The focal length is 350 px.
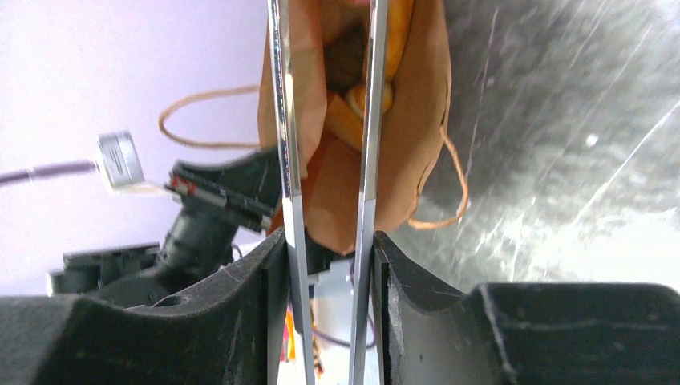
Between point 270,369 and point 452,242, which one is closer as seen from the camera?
point 270,369

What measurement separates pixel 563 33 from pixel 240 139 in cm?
66.0

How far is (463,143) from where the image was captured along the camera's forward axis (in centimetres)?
37.2

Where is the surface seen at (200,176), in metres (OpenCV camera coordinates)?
(-0.132, -0.013, 0.315)

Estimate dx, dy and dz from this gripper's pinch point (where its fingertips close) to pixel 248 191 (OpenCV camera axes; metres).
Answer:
(-0.091, -0.018, 0.195)

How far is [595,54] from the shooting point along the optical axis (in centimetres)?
23.8

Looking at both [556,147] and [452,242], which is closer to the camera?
[556,147]

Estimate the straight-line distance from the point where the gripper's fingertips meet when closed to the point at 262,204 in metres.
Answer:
0.210

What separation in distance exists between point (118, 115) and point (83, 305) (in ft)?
2.583

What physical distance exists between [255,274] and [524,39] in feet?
0.991

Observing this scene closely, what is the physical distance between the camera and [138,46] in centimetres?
65.4

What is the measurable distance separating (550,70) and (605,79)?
0.145 feet

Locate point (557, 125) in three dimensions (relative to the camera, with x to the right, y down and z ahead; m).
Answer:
(0.165, -0.051, 0.269)

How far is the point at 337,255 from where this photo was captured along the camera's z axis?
2.010 feet

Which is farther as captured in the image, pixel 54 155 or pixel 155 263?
pixel 54 155

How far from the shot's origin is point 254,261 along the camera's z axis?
0.339 feet

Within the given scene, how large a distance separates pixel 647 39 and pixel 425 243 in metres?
0.305

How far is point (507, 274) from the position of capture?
0.331m

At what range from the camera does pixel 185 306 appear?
0.066 m

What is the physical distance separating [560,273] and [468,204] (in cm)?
11.4

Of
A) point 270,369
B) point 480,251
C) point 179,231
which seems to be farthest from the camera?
point 480,251

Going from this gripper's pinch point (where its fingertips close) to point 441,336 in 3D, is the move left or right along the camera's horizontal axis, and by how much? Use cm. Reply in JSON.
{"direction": "right", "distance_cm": 1.9}

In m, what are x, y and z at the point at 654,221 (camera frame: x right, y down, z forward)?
(0.192, 0.019, 0.214)

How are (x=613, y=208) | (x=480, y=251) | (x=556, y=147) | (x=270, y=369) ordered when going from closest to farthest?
(x=270, y=369) → (x=613, y=208) → (x=556, y=147) → (x=480, y=251)

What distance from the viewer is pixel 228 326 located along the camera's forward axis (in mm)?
68

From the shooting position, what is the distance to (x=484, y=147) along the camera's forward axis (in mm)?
343

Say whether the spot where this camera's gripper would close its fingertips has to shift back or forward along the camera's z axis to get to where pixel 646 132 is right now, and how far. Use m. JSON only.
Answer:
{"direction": "forward", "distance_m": 0.065}
